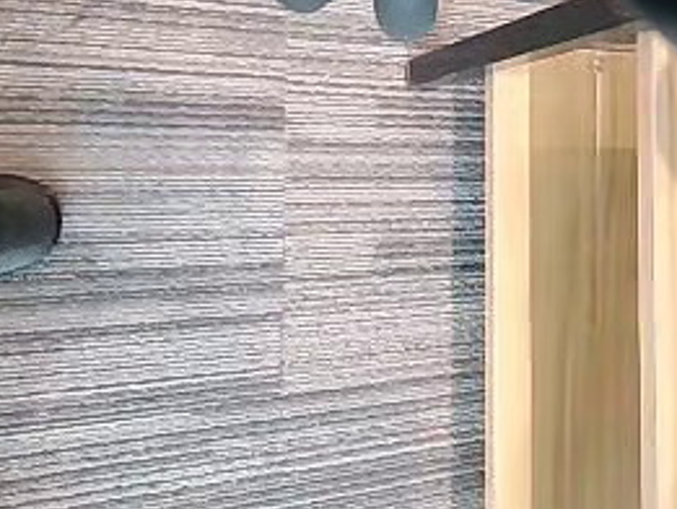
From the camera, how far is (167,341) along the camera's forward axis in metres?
0.567

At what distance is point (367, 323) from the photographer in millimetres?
612

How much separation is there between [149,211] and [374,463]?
256mm

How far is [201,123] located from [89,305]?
5.51 inches

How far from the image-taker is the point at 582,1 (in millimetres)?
380

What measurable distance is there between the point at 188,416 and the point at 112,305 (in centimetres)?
9.4

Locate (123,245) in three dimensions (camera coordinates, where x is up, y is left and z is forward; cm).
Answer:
(0.9, 14.2, 55.1)

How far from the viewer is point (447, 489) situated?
0.650m

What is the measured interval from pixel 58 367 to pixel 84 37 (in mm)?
215

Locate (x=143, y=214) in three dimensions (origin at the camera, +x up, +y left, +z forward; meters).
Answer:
(0.030, 0.130, 0.552)

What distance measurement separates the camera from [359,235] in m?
0.603

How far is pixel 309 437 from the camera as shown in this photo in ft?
1.994

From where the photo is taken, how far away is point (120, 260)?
55.1 centimetres

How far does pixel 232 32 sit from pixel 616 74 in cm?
28.0

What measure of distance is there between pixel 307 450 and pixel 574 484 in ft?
0.635

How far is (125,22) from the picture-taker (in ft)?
1.751

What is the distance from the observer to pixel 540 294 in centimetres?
53.9

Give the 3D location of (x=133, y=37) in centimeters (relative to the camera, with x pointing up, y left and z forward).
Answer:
(14.9, 13.9, 53.7)
